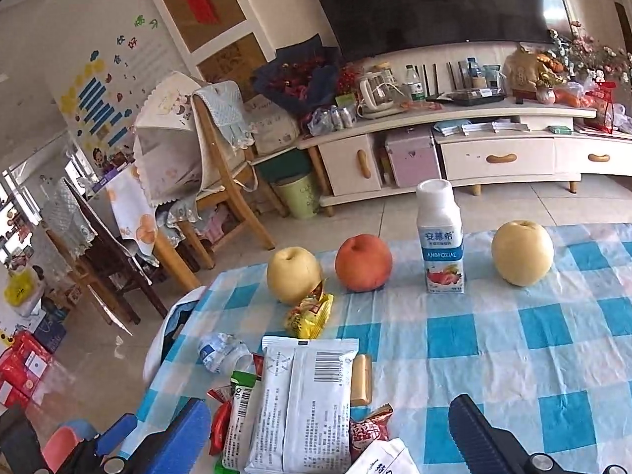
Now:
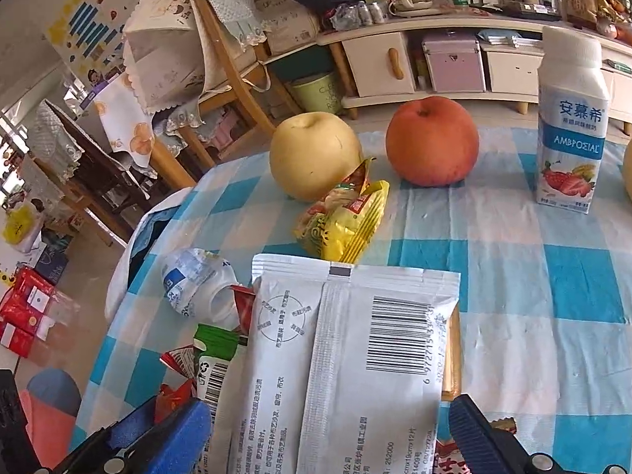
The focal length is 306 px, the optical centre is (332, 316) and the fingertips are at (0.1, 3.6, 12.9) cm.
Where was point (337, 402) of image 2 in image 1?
[302, 396]
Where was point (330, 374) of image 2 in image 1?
[299, 385]
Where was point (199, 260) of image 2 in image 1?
[222, 340]
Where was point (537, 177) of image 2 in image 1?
[426, 277]
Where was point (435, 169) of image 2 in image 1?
[363, 281]
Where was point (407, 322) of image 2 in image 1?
[331, 361]
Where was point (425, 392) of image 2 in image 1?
[340, 390]
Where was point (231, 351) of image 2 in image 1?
[252, 383]
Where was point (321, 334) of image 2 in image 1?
[294, 369]
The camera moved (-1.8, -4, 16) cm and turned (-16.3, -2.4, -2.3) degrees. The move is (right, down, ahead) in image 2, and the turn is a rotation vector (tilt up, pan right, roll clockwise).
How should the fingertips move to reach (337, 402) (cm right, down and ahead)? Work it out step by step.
In image 1: (302, 396)
Lens distortion: small
With the camera's turn undone = (302, 396) rotated by (16.3, 2.4, 2.3) degrees = (314, 306)
Disparity in y = 306 - 402 = -96 px
Pixels from centre = 306 - 316 = -10 px
Depth = (focal length · move down - pixels from centre · move ahead) / disparity = (306 · (-4) - (-10) · 16) / (-96) = (-1224 - (-160)) / (-96) = -1064 / (-96) = 11.1 cm
Right of the camera = (x - centre x) · depth / focal length = (337 - 332) · 11.1 / 306 = 0.2 cm
Down from the camera = (y - centre y) · depth / focal length = (402 - 316) · 11.1 / 306 = 3.1 cm
From the fingertips = (right, down, depth) - fingertips = (0.2, 3.1, 11.1) - (0.1, 3.6, 12.9) = (0.1, -0.5, -1.8) cm
If I closed now, would that point be between the fingertips? yes
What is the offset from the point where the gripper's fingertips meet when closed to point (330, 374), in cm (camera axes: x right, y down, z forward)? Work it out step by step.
In image 1: (299, 385)
Lens distortion: small
With the camera's turn undone = (299, 385) rotated by (16.3, 2.4, 2.3) degrees = (312, 296)
Disparity in y = 296 - 374 = -78 px
Pixels from centre = 296 - 316 = -20 px
Depth = (focal length · move down - pixels from centre · move ahead) / disparity = (306 · (-4) - (-20) · 16) / (-78) = (-1224 - (-320)) / (-78) = -904 / (-78) = 11.6 cm
Right of the camera = (x - centre x) · depth / focal length = (330 - 332) · 11.6 / 306 = -0.1 cm
Down from the camera = (y - centre y) · depth / focal length = (374 - 316) · 11.6 / 306 = 2.2 cm
From the fingertips = (right, down, depth) - fingertips = (-0.1, 2.2, 11.6) - (0.1, 3.6, 12.9) = (-0.2, -1.4, -1.3) cm
If I closed now, would that point be between the fingertips? maybe
